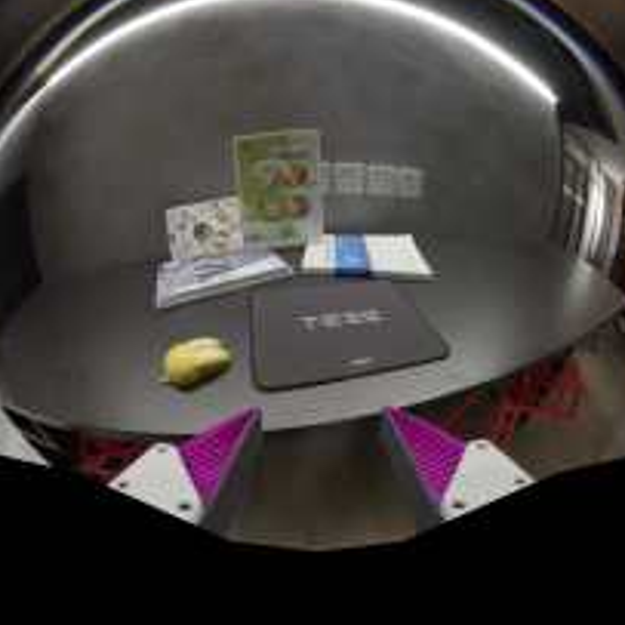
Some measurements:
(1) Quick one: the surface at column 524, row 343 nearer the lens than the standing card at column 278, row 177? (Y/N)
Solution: Y
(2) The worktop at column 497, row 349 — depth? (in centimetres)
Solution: 38.6
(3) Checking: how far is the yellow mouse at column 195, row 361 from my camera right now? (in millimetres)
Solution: 323
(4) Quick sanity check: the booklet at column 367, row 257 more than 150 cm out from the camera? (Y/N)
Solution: N
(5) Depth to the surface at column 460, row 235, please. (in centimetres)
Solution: 87.9
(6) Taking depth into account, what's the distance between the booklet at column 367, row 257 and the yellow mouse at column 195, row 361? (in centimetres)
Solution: 46.7
